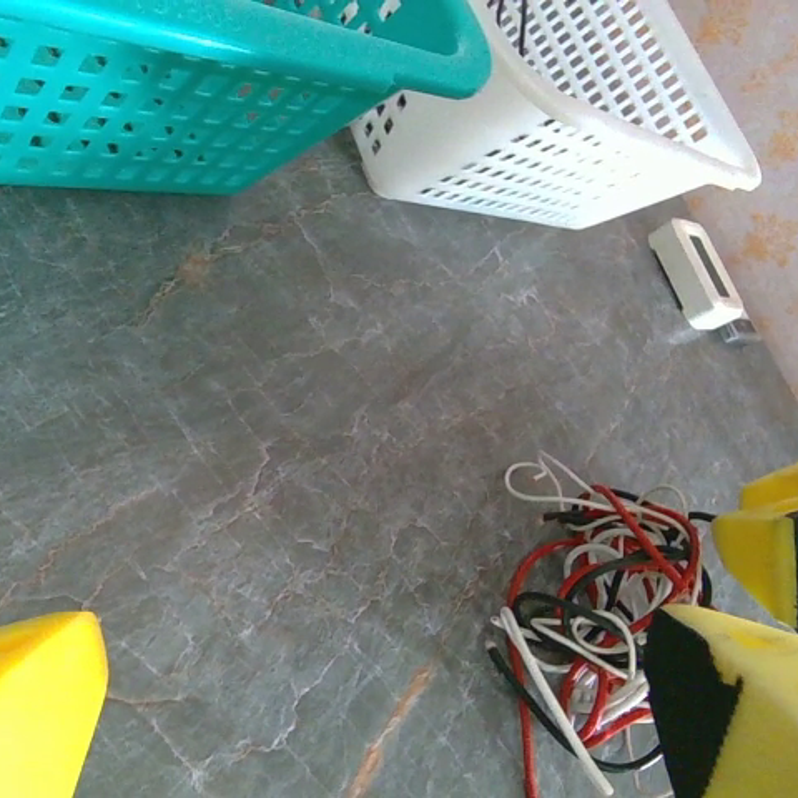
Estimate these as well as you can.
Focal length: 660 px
1. Taking the teal basket at (132, 95) as the reference point, is the white basket at (605, 123) to the right or to the left in the picture?
(1) right
(2) left
1
2. To get the teal basket at (132, 95) over to the white basket at (605, 123), would it have to move closer to the camera or farther from the camera?
(1) closer
(2) farther
2
3. If the gripper has to reach the teal basket at (132, 95), which way should it move vertically in the image, up or down?
(1) down
(2) up
2
4. down or up in the image to keep the gripper away from the white basket at (605, 123)?
(1) up
(2) down
2
